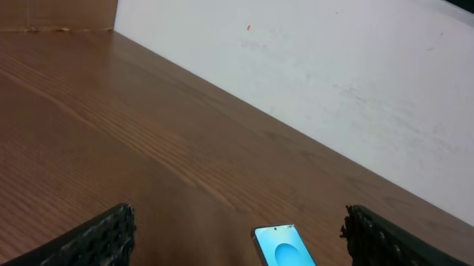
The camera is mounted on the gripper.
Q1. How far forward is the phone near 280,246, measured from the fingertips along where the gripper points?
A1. Roughly 133 millimeters.

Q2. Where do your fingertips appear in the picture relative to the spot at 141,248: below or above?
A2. Above.

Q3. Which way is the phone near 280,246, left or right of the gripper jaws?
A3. Right.

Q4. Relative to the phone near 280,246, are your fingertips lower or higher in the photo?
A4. Higher.

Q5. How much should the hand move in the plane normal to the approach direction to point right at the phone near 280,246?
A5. Right 51 millimeters / down 182 millimeters.

